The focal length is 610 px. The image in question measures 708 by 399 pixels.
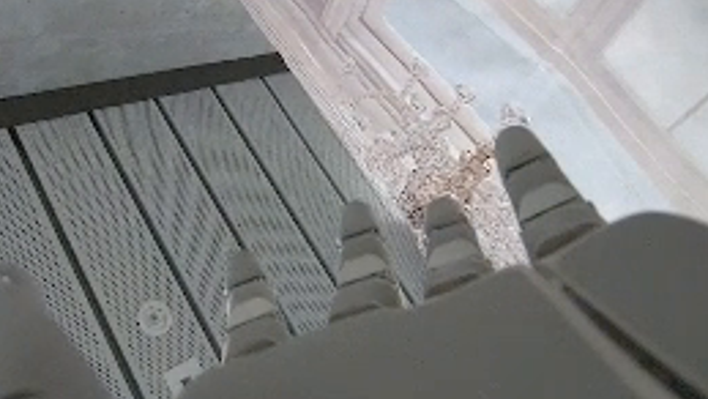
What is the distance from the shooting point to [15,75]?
127.5 cm

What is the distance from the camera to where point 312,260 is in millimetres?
1589

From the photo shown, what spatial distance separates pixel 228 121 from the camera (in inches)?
66.02

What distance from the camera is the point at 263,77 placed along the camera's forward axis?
1.865 meters

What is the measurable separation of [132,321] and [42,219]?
275 mm

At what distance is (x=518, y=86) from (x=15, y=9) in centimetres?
104.1

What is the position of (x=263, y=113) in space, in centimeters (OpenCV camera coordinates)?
(-27.8, -23.9, 177.7)

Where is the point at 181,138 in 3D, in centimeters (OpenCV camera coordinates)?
(-46.2, -15.2, 155.0)

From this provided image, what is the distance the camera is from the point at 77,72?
4.625 feet

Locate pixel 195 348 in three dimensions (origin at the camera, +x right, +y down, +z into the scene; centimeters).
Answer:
(-34.3, 28.8, 126.7)

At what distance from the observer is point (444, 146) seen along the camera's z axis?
659 millimetres

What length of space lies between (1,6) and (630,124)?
113.6 centimetres

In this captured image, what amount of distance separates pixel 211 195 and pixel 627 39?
3.834 ft

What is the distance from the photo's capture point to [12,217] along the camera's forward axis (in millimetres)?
1168

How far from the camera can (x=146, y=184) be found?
4.613ft

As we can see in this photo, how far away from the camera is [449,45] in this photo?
2.000ft

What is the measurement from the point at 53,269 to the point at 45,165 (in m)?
0.241
